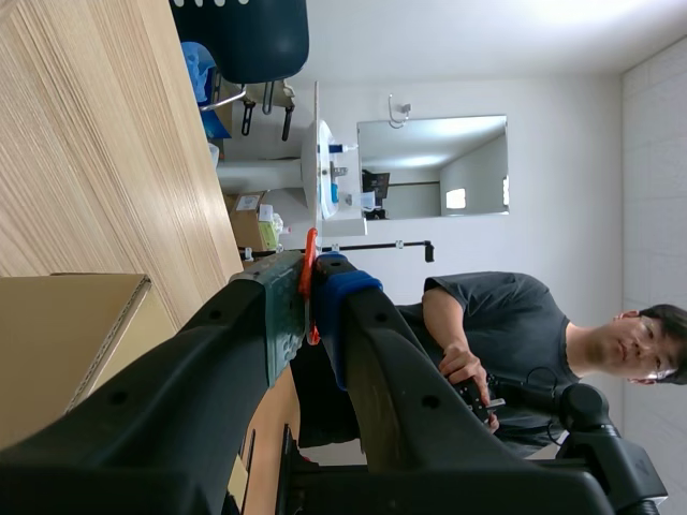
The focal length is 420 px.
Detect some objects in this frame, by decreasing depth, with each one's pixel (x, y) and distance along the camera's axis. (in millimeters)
1. wall mirror: [447, 166], 2646 mm
2. cardboard box: [250, 219], 2050 mm
3. black metal stand: [429, 250], 1841 mm
4. blue plastic bag: [199, 60], 1592 mm
5. cardboard box: [64, 336], 130 mm

